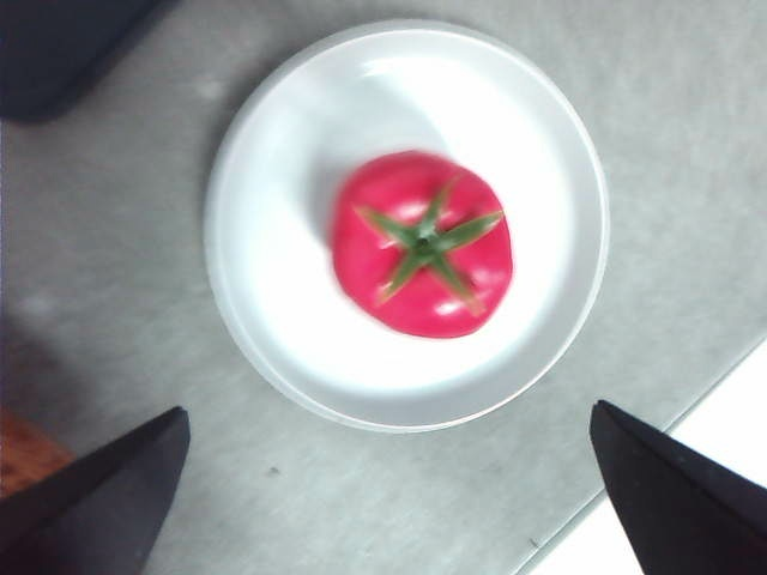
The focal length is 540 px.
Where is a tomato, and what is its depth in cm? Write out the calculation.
Position in the image: (420, 242)
Edge pixels: (333, 233), (511, 254)
Span in the image = √((511 − 333)² + (254 − 233)²) = 179 px
Actual span ≈ 7.1 cm
Depth = focal length × actual span ÷ span in the image = 540 × 7.1 ÷ 179 = 21.4 cm
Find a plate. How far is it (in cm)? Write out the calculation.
Position in the image: (387, 86)
Edge pixels: (206, 225), (607, 225)
Span in the image = 607 − 206 = 401 px
Actual span ≈ 18.8 cm
Depth = focal length × actual span ÷ span in the image = 540 × 18.8 ÷ 401 = 25.3 cm
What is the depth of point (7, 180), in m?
0.24
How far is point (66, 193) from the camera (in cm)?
24.2
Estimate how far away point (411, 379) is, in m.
0.28
